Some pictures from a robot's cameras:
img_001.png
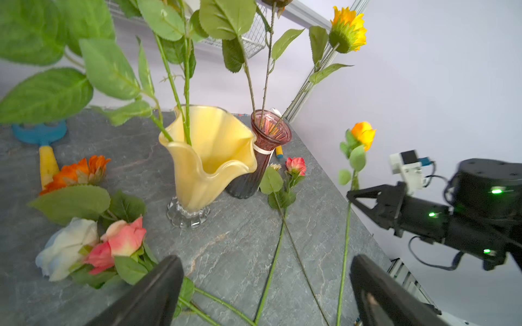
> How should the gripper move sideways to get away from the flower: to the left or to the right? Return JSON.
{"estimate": "right"}
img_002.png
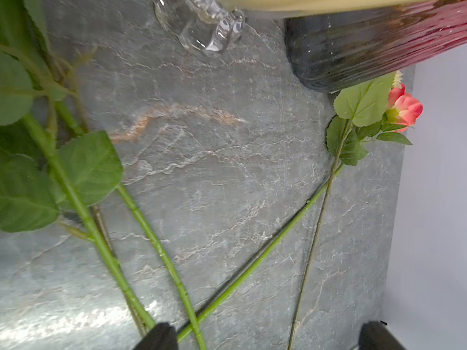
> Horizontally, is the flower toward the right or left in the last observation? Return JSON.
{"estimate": "right"}
